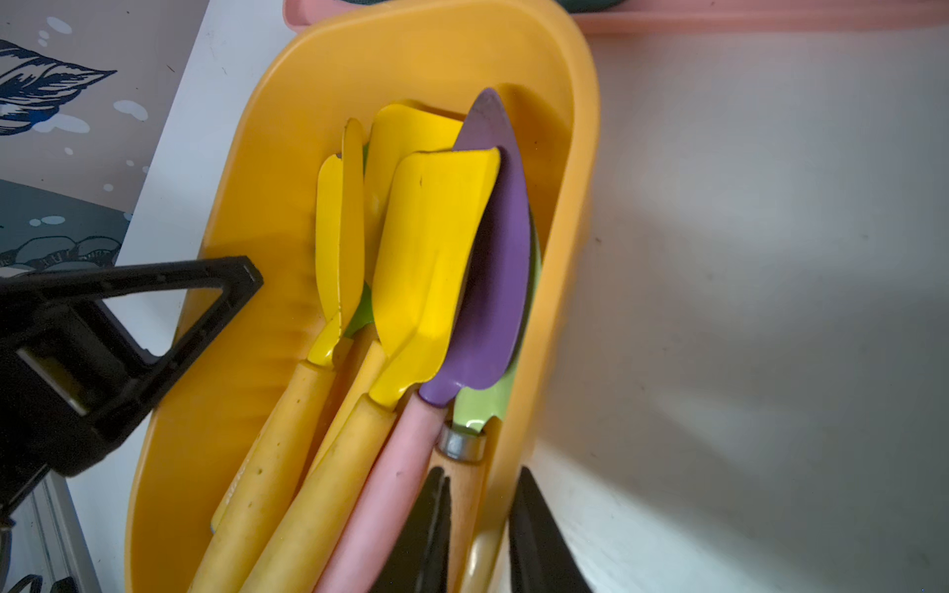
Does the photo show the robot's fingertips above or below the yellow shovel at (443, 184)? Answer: Below.
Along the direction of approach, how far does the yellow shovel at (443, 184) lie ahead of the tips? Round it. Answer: 6 centimetres.
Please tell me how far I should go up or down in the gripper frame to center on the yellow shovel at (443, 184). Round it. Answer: Up 7 centimetres.
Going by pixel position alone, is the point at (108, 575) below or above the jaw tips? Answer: Below.
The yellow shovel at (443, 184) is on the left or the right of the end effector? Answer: Left.
